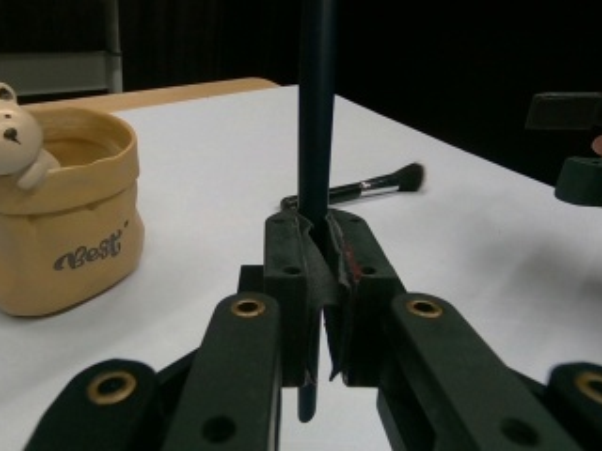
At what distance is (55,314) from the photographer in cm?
19.1

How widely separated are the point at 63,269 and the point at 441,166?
0.380m

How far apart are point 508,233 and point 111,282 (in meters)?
0.308

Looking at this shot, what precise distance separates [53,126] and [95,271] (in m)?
0.080

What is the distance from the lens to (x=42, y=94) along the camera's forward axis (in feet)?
4.838

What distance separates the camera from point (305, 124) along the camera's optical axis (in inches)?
3.23

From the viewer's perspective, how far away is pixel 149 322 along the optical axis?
0.200 metres

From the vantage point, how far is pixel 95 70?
5.093 feet

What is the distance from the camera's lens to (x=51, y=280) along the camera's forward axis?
17.5 centimetres

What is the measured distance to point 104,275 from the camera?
0.645 feet

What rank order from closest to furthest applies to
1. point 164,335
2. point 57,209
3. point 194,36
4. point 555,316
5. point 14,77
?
point 57,209 < point 164,335 < point 555,316 < point 14,77 < point 194,36

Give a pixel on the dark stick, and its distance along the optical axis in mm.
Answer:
(318, 104), 80 mm

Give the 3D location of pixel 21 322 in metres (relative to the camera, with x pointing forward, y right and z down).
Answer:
(0.183, -0.132, 0.046)

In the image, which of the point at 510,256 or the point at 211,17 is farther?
the point at 211,17

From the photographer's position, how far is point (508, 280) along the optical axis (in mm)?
295

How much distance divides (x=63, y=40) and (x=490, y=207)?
161.7 cm

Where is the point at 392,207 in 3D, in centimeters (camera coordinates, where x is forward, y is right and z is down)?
(34.9, 7.6, -1.5)

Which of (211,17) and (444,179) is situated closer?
(444,179)
